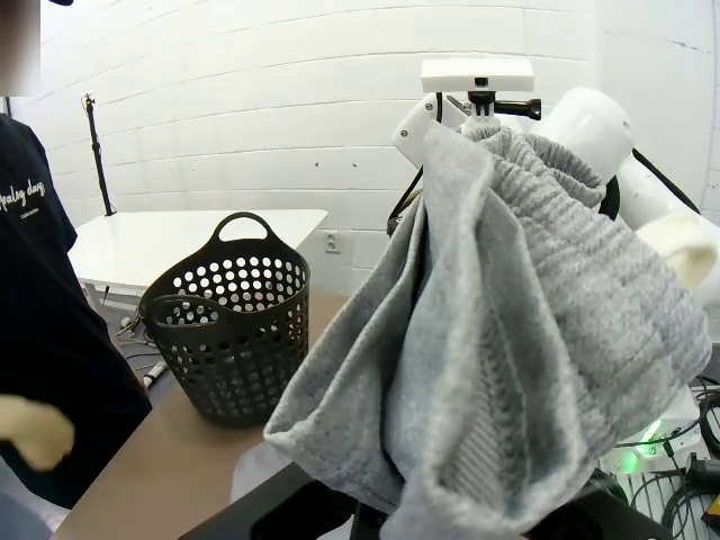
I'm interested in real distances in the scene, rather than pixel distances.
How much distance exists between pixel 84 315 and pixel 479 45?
153.1 cm

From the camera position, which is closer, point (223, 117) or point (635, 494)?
point (635, 494)

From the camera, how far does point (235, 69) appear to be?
1570 millimetres

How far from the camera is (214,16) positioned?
146.4 cm

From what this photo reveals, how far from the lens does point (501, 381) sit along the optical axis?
0.231 ft

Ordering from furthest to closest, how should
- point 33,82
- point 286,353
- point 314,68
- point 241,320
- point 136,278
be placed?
point 33,82 → point 314,68 → point 136,278 → point 286,353 → point 241,320

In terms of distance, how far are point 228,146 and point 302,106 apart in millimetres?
406

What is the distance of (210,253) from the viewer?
0.620 m

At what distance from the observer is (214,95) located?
1.647 metres

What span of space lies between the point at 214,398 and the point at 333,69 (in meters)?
1.417

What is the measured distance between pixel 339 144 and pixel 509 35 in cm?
82.8

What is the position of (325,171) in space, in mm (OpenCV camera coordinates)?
(-144, -443, 1695)

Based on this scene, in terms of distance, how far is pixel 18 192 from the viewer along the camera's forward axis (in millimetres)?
378

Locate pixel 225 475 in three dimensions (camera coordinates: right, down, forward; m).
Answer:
(-0.176, 0.263, 0.472)

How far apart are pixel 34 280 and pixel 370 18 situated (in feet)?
4.871

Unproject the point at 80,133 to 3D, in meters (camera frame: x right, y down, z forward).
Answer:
(-1.653, -0.842, 1.909)

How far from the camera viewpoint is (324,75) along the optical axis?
1.522 metres

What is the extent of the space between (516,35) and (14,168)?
5.233 feet

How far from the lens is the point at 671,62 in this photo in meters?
1.124

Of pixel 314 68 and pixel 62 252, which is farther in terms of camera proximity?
pixel 314 68

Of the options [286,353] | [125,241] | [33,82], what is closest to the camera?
[286,353]

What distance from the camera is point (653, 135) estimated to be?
1283 millimetres
